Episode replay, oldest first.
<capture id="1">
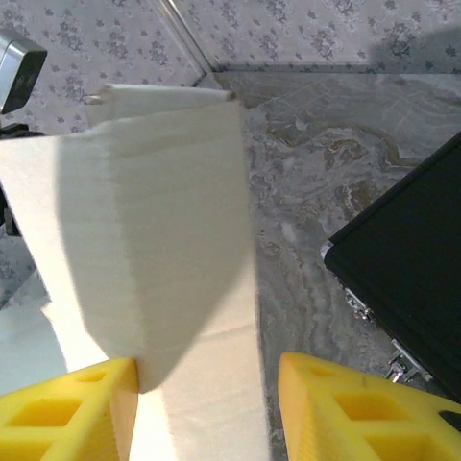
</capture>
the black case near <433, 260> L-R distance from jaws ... 15 cm to the right
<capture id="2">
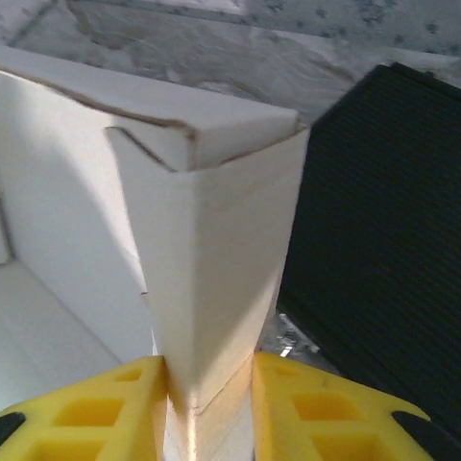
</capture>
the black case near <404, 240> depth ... 23 cm
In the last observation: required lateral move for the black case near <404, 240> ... right
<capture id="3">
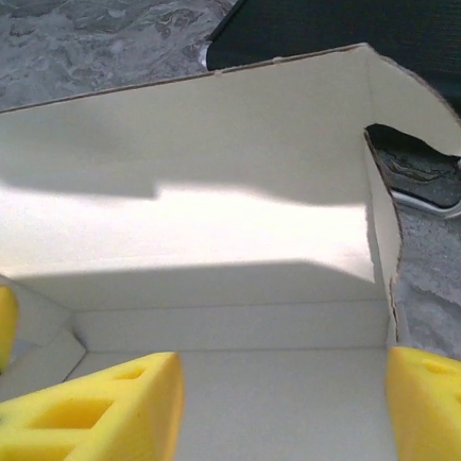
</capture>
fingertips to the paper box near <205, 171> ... 6 cm
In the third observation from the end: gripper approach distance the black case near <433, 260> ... 15 cm
